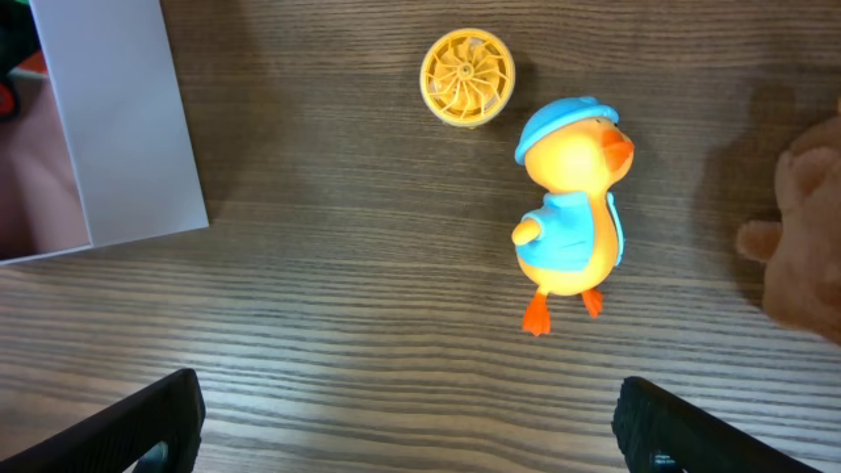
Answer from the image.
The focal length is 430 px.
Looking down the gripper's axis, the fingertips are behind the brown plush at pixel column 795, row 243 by 117 mm.
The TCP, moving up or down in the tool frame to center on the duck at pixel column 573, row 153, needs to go 22 mm up.
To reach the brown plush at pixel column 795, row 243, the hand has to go right.
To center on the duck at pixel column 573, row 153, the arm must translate right.
